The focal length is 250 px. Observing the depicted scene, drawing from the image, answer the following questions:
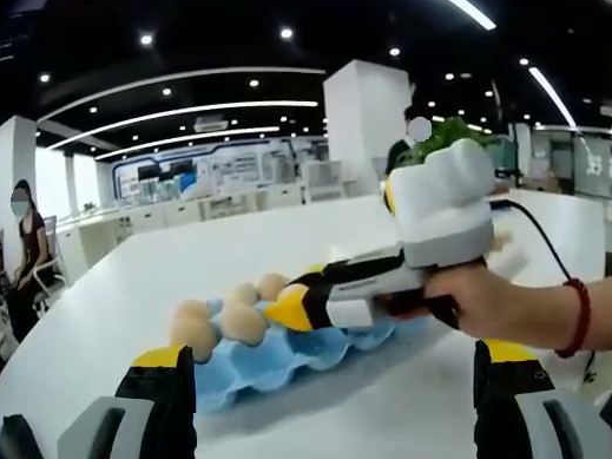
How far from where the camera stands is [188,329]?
18.5cm

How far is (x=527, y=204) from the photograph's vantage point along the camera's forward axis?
2.632 feet

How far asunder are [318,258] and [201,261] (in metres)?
0.269

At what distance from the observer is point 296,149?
20.067 feet

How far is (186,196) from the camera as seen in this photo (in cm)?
273.0

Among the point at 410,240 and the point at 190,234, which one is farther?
the point at 190,234

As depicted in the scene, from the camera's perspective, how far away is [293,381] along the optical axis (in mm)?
187

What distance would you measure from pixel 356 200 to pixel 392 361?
108.6cm

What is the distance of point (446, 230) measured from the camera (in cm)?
13.7

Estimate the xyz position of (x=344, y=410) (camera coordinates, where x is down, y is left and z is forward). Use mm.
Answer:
(135, -26, 151)

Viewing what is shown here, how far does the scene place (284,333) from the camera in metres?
0.195

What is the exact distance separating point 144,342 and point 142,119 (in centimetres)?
616.7

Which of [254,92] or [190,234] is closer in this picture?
[190,234]

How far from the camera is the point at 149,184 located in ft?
16.871

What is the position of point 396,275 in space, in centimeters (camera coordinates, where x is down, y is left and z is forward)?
(3.1, -6.1, 16.1)

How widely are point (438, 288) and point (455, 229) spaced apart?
1.70 inches

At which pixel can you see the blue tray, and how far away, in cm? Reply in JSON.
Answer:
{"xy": [296, 354], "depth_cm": 17.9}

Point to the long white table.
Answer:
[331,448]

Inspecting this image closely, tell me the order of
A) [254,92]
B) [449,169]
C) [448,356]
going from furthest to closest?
[254,92] > [448,356] > [449,169]
